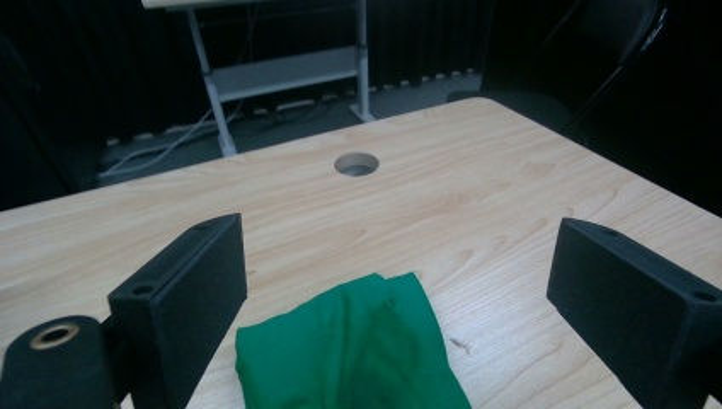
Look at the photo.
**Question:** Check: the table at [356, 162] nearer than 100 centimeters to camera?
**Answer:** Yes

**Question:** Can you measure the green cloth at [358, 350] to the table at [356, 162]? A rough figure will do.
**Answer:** Around 25 centimeters

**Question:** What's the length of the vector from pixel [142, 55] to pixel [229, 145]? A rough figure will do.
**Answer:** Around 58 centimeters

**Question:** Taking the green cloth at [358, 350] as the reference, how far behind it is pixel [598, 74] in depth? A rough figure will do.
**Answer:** Around 73 centimeters

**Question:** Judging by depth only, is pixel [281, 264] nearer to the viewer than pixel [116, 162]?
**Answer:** Yes

